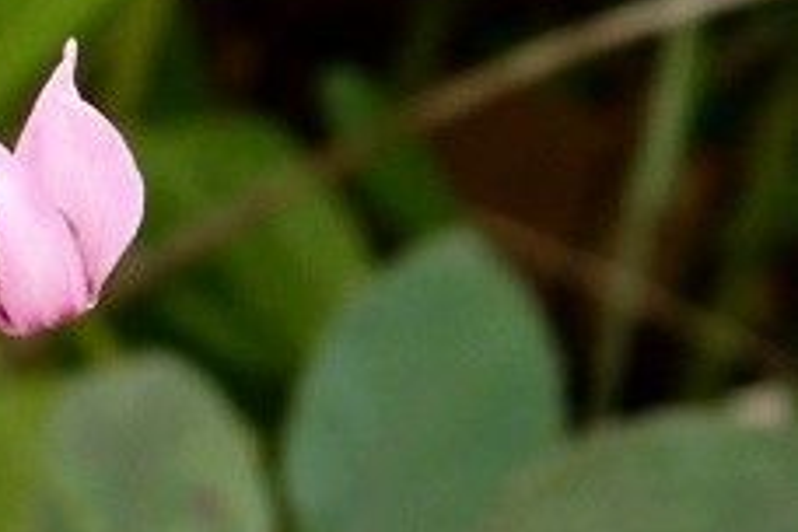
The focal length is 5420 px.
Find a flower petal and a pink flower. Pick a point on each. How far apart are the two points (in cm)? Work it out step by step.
Flower petal: at (82, 169), depth: about 34.4 cm
Pink flower: at (22, 225), depth: about 34.3 cm
Offset in the image plane: about 0.5 cm
Depth offset = 34.4 - 34.3 = 0.1 cm
Distance = sqrt(offset in the image plane^2 + depth offset^2) = sqrt(0.5^2 + 0.1^2) = 0.5 cm
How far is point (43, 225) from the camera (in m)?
0.344
